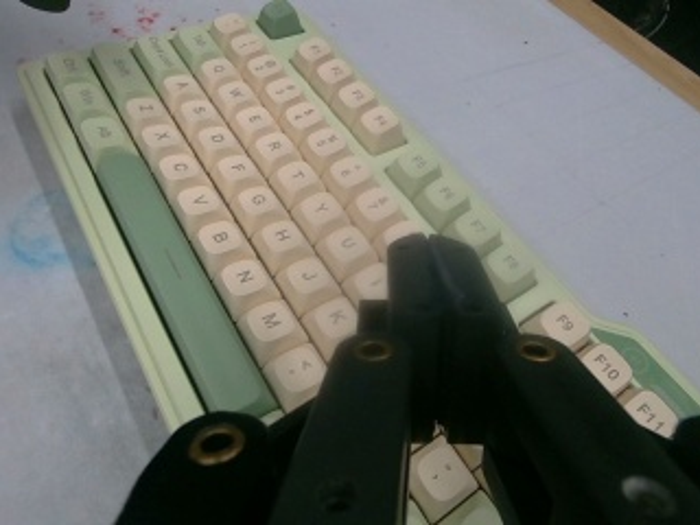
please estimate depth for the space bar at (180, 285)
Use inches. Leave out the unit.
Answer:
6.3
What's the as-the-crow-flies distance from the space bar at (180, 285) to the spot at (578, 25), in inches? Leave out the unit.
Answer:
15.2
Is it the case that the spot at (644, 60) is closer to the camera than the spot at (477, 375)? Write 1 for yes and 0 for no.
Answer:
0
What is the distance between the camera and the spot at (344, 60), in inches? Leave out the unit.
Answer:
9.2
I need to know if the spot at (668, 141) is closer than 30 in to the camera. Write 1 for yes and 0 for no.
Answer:
1
